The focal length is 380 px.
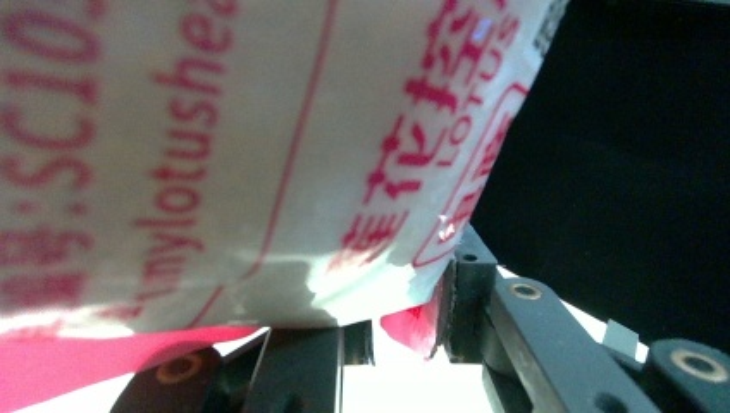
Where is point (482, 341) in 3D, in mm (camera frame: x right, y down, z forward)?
(25, 29, 80)

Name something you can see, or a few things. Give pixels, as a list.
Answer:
- packet [259,147]

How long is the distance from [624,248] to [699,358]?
0.21 meters

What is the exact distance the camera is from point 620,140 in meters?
0.23

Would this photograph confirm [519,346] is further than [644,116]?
No

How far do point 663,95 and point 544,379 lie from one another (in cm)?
23.9

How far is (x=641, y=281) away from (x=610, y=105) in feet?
0.37

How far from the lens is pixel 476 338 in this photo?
0.276 feet

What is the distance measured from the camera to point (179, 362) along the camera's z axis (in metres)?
0.06

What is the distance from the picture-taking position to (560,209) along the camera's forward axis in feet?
0.84

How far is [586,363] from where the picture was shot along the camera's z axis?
0.05 meters

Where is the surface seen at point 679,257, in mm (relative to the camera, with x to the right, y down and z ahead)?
(188, 30, 222)

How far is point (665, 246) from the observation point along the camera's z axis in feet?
0.74

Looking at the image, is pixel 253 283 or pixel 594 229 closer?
pixel 253 283

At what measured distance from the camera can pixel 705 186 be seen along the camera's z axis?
0.21 m

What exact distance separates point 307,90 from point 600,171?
0.26m

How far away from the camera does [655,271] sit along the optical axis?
0.756 ft
